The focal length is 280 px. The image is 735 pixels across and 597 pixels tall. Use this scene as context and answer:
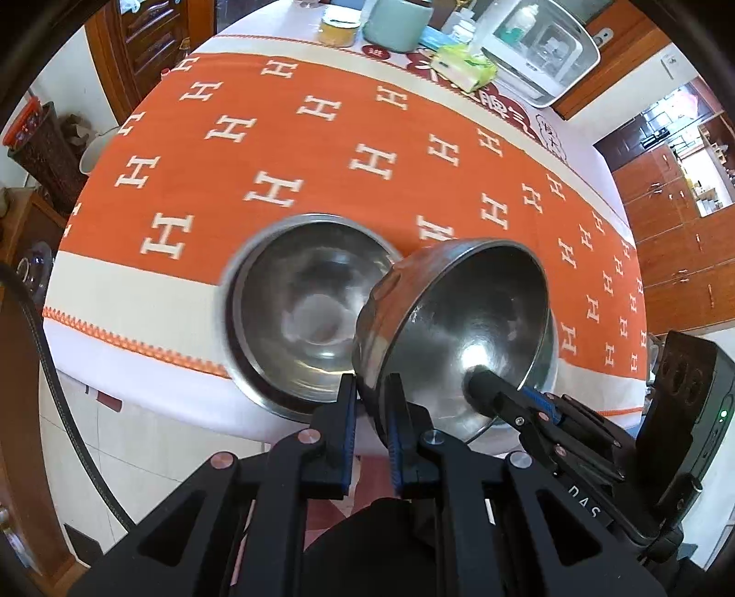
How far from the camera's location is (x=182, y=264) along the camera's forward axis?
0.213m

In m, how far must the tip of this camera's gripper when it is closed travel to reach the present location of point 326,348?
0.078

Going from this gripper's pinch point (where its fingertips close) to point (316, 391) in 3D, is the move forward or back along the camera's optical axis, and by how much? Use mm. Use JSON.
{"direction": "forward", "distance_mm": 56}

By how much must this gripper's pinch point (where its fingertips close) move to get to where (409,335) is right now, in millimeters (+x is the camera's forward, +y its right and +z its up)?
(26, 24, 22)

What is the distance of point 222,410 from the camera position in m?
0.206

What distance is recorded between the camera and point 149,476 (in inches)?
26.04

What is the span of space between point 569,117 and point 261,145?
3.060 ft

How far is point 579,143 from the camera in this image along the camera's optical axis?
1.809ft

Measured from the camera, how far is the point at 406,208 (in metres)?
0.292

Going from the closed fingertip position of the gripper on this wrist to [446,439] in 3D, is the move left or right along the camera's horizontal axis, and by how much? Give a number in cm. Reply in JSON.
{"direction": "right", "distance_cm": 2.4}

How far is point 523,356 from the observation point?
15.2 cm

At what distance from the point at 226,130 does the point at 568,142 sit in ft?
2.618

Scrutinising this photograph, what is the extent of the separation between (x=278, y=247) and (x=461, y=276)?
0.122 metres

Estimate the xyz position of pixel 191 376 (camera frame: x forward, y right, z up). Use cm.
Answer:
(20.2, -14.7, -5.5)

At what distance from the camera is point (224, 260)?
0.226 m

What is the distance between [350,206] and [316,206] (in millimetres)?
35

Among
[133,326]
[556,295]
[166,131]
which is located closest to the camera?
[133,326]

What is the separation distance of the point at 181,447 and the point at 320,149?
0.980 m

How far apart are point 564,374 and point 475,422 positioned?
282 mm

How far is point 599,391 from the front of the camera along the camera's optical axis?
358 mm

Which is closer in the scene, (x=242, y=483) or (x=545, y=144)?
(x=242, y=483)

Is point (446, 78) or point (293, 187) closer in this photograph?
point (293, 187)

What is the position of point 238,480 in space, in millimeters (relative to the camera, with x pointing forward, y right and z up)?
(62, -35, -46)

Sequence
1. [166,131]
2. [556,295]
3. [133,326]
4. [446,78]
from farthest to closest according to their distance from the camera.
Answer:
[446,78] → [556,295] → [166,131] → [133,326]

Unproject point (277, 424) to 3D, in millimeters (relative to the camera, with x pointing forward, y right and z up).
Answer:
(220, -76, -96)

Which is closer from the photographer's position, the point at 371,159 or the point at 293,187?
the point at 293,187

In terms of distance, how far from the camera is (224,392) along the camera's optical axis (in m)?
0.209
